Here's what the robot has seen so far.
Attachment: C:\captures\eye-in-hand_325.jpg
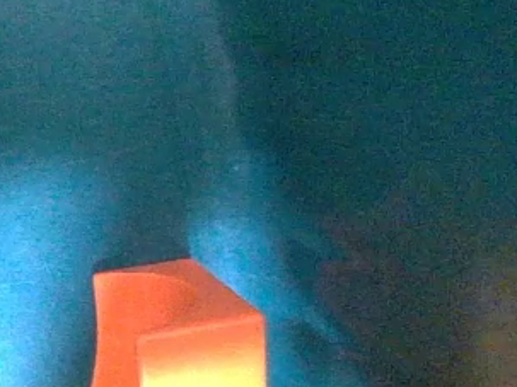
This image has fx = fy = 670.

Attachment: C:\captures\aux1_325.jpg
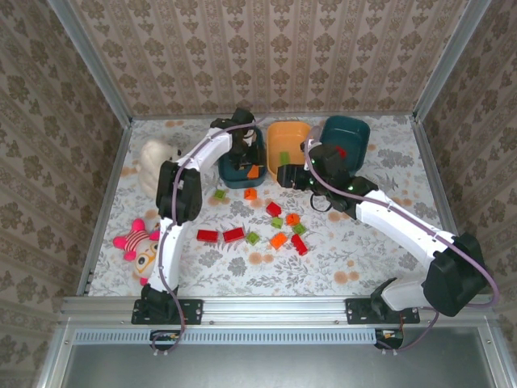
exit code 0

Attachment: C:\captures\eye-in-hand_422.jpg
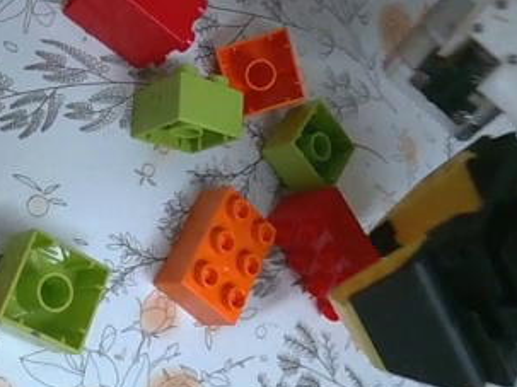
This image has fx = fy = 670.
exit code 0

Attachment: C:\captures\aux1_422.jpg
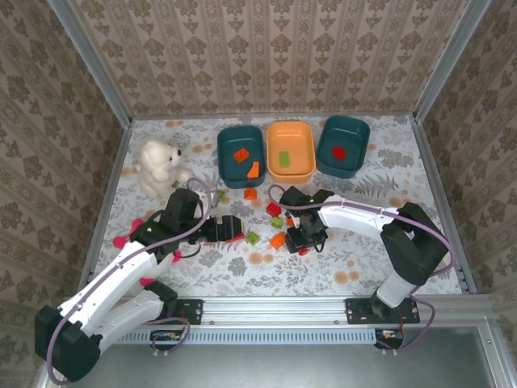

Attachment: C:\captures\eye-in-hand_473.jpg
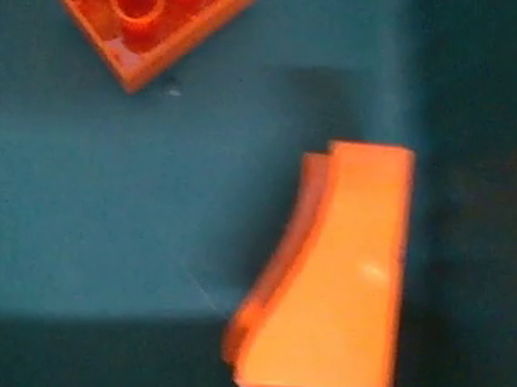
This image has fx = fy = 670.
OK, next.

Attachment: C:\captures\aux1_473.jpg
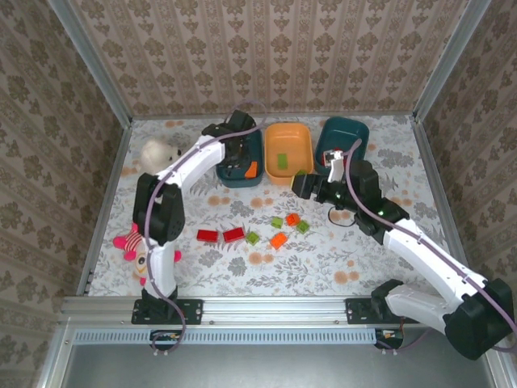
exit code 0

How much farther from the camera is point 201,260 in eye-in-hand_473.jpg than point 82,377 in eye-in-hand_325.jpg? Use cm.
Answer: 8.0
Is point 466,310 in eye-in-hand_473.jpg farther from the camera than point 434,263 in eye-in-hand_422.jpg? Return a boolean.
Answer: False
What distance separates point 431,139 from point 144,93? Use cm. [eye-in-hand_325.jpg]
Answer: 5.0
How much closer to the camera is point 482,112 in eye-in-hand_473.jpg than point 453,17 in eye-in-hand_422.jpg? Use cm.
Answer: 5.3
